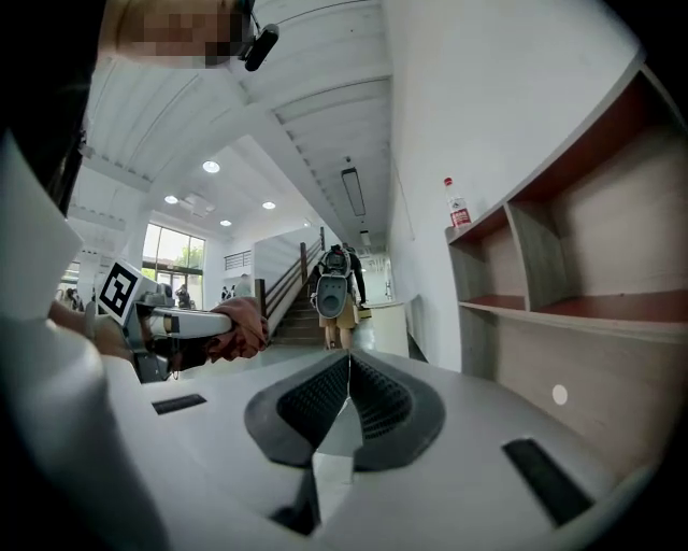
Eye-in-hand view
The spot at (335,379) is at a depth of 9 cm.
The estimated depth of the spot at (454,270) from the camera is 51 cm.
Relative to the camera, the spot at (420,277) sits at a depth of 152 cm.
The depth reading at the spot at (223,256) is 419 cm.
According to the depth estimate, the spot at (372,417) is 8 cm from the camera.
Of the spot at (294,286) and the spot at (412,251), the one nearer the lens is the spot at (412,251).
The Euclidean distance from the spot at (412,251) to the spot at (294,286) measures 333 cm.
